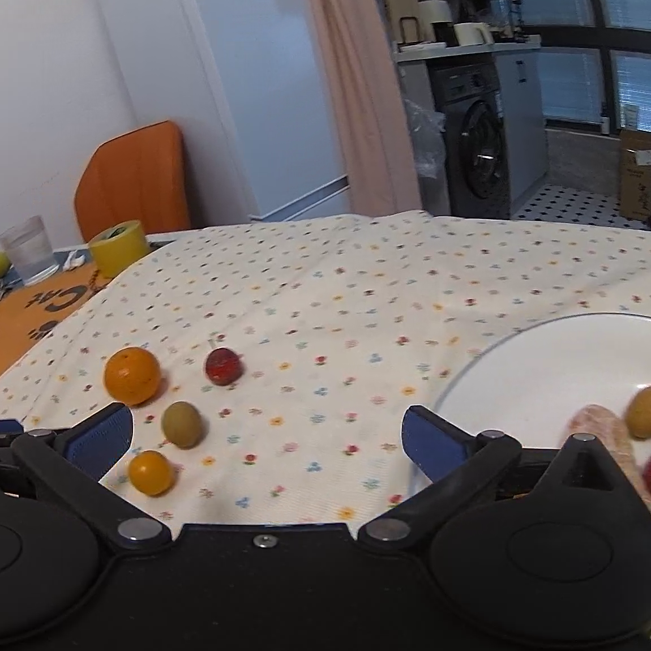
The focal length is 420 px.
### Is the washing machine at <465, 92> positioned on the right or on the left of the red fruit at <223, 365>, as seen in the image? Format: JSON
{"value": "right"}

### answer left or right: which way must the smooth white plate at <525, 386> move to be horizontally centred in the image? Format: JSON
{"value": "left"}

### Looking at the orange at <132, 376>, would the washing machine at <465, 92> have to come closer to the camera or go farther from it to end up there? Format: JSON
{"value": "closer"}

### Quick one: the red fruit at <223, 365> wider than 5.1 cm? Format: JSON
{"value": false}

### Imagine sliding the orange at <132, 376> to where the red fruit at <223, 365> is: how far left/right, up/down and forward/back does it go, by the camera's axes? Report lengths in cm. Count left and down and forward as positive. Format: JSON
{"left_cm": -6.4, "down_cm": -0.8, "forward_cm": 0.5}

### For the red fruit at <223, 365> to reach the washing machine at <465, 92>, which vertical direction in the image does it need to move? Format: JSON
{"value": "up"}

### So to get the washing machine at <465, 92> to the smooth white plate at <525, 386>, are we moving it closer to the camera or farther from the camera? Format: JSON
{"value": "closer"}

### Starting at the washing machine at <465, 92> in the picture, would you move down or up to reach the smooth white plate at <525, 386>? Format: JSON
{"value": "down"}

